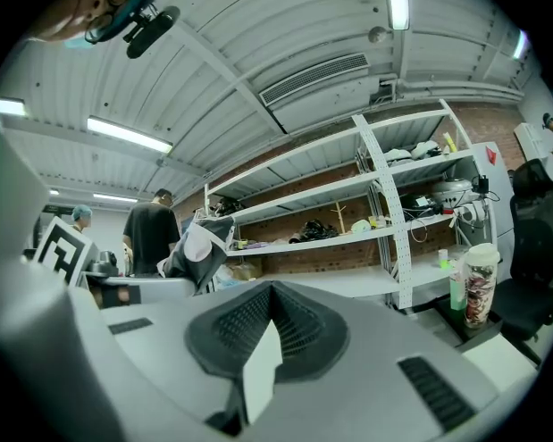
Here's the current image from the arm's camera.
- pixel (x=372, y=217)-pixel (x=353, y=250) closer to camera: pixel (x=372, y=217)
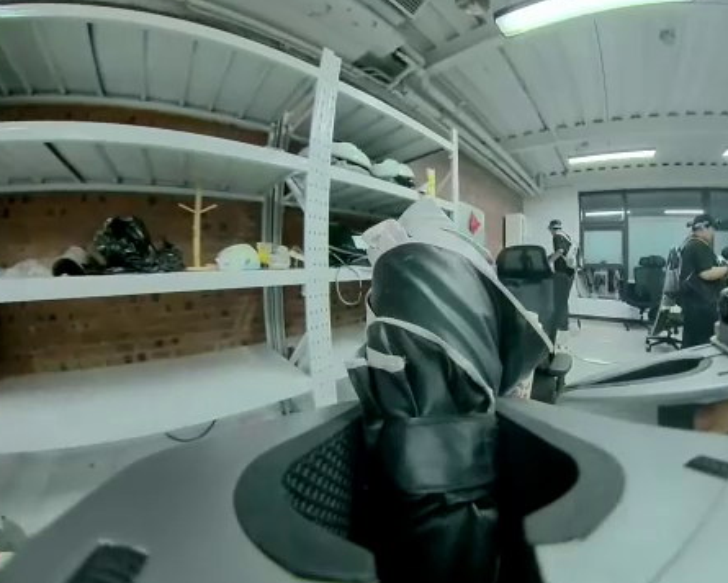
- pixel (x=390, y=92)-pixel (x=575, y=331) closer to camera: pixel (x=390, y=92)
